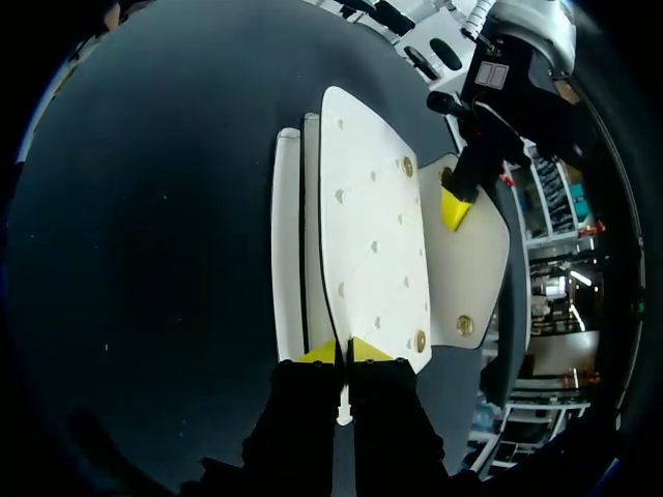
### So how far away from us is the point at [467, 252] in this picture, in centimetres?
17.5 cm.

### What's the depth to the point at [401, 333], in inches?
5.7 in.

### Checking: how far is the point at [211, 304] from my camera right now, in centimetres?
11.3 cm.

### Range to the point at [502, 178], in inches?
35.9 in.

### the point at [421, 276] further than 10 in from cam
Nope.

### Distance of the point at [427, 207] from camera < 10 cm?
Nope.

